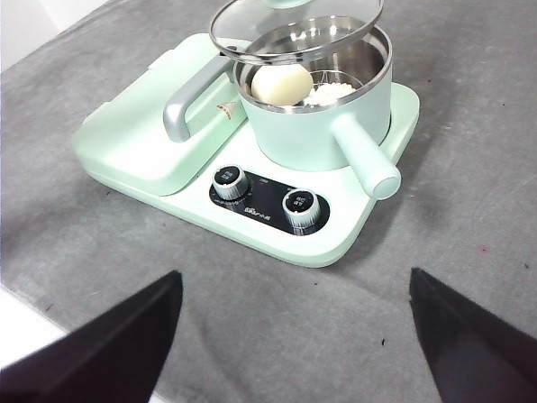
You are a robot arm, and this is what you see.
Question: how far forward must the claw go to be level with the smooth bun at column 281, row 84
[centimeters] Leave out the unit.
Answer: 30.3

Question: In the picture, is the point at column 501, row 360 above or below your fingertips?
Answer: Below.

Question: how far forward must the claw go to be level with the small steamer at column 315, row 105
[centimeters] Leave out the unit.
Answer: 25.2

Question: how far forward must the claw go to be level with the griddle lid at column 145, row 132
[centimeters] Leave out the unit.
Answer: 34.0

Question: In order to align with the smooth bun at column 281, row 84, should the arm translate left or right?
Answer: left

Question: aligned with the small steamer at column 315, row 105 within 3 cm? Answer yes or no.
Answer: Yes.

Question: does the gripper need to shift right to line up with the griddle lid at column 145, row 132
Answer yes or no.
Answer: No.

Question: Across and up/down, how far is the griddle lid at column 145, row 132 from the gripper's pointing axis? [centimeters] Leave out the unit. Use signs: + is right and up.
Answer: -16.7, -3.8

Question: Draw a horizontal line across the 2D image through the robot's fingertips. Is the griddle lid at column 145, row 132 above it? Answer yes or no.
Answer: Yes.

